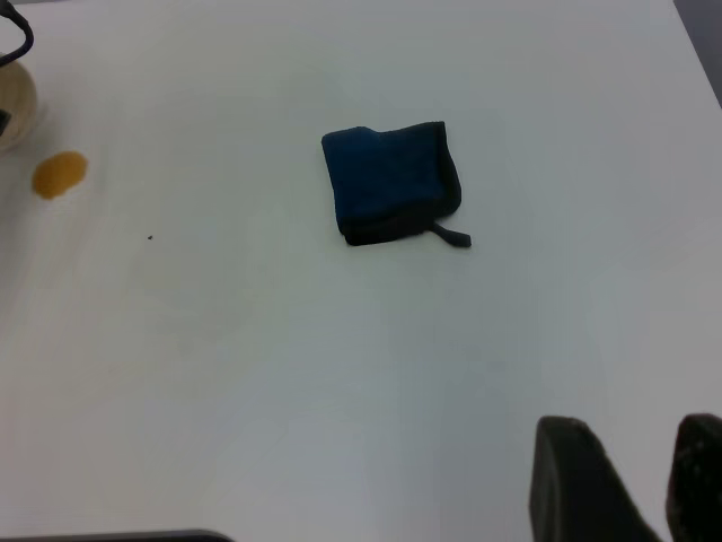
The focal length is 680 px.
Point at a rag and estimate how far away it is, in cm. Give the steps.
Location: (389, 182)
Opposite edges: (335, 202), (458, 178)
Size in pixels = sqrt((458 - 335)^2 + (202 - 178)^2) = 125 px
Physical size ≈ 10.6 cm
Depth = focal length * physical size / size in pixels = 680 * 10.6 / 125 = 57.7 cm
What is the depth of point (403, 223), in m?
0.568
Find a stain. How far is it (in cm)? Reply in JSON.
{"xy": [59, 173], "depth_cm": 62.6}
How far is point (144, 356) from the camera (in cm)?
52.5
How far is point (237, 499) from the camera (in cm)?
46.5
